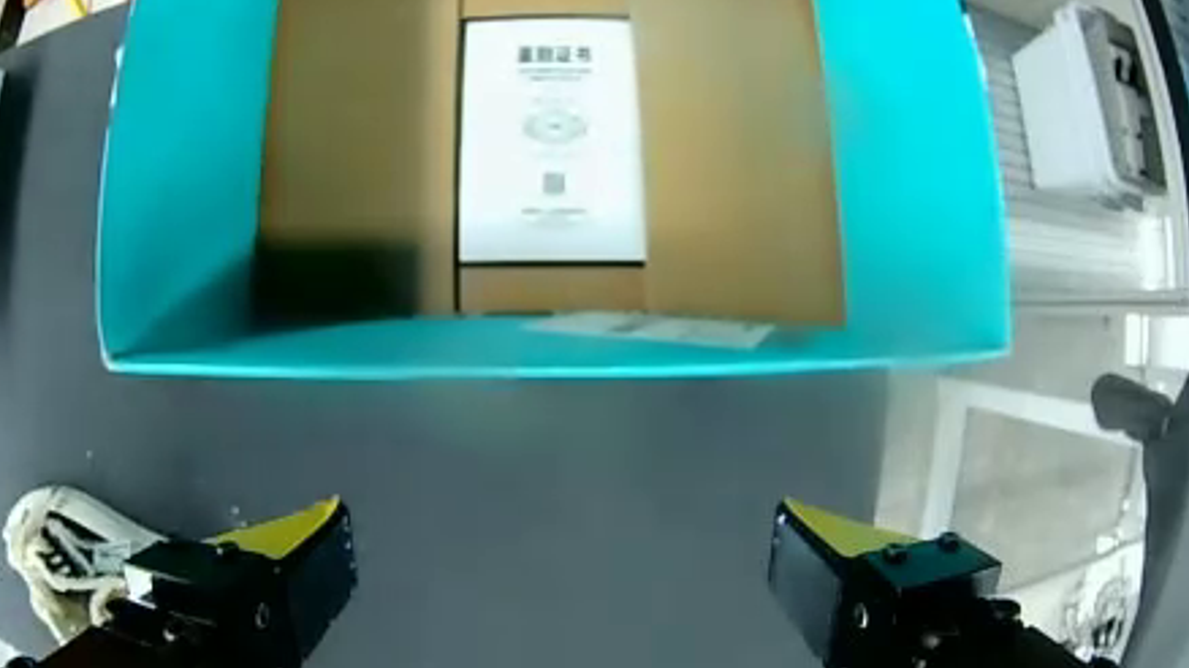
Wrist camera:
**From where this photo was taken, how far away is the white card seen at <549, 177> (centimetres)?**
About 34.7 centimetres.

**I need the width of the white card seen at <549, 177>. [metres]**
It measures about 0.113 metres.

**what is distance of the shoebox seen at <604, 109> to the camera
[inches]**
I'd say 13.6 inches.

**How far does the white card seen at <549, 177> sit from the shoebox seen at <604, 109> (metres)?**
Somewhere around 0.056 metres.

